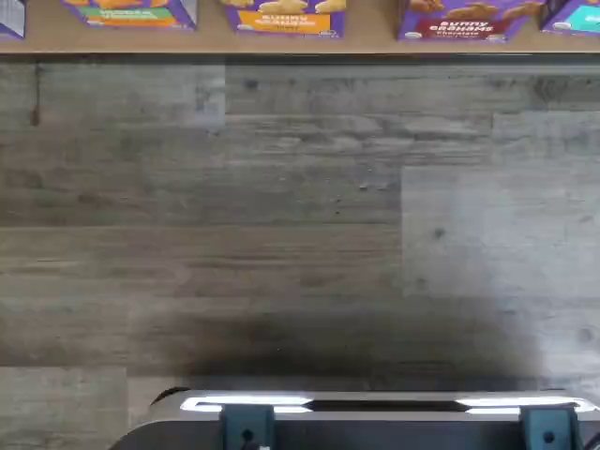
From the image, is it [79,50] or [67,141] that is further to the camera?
[67,141]

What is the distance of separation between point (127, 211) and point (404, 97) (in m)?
0.422

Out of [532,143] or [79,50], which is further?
[532,143]

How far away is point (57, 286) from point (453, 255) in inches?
22.05

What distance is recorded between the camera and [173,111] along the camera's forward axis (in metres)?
0.799

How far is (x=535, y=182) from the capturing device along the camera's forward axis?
788 millimetres

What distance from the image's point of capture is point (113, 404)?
807 millimetres

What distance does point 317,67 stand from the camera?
31.26 inches

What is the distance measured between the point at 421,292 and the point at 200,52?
43.9cm

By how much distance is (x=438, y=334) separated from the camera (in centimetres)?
79.3

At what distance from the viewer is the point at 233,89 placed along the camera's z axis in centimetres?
79.7

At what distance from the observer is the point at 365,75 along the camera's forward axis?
2.602ft

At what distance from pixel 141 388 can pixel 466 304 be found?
474 mm

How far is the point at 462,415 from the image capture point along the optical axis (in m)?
0.501

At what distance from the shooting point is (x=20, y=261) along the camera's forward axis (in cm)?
80.8

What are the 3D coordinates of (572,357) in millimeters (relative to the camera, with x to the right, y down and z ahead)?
(366, 169, 789)

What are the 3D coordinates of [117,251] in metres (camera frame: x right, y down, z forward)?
(-0.270, 0.023, 0.803)

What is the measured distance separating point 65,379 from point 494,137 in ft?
2.274

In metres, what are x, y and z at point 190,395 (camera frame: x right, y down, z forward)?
(-0.114, 0.155, 0.552)

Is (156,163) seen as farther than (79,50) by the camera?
Yes

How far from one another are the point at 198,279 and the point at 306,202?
0.188 meters
